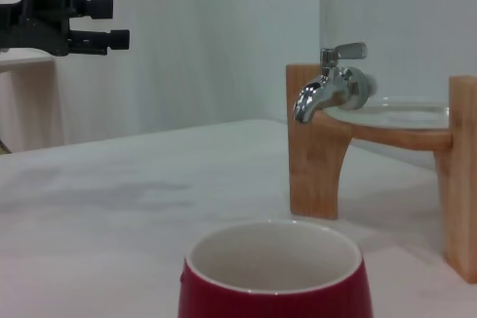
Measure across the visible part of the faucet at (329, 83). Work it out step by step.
Real span ≈ 4.4 cm
Opposite edges: (322, 50), (335, 105)
Span in the image = sqrt((335 - 322)^2 + (105 - 50)^2) = 57 px
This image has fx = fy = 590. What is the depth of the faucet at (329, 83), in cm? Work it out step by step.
Depth = focal length * real span / span in the image = 590 * 4.4 / 57 = 45.5 cm
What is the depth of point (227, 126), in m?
1.008
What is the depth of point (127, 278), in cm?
46.3
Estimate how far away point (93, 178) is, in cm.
73.4
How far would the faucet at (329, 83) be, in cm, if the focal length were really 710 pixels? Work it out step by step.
Depth = focal length * real span / span in the image = 710 * 4.4 / 57 = 54.8 cm
